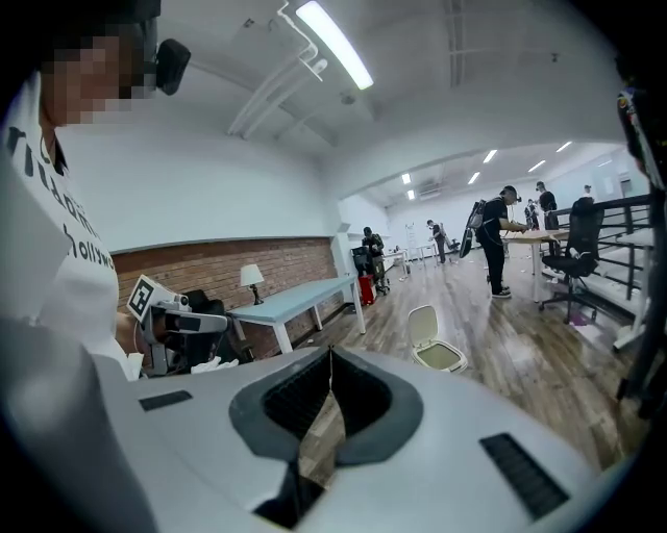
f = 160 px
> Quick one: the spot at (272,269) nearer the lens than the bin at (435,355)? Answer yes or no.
no
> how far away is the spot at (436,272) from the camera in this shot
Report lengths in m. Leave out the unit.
3.995
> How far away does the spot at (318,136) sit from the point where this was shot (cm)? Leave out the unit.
224.1
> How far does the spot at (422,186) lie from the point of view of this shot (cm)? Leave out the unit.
536.1
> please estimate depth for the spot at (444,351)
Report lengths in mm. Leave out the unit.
721
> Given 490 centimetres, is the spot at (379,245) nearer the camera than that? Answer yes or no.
yes
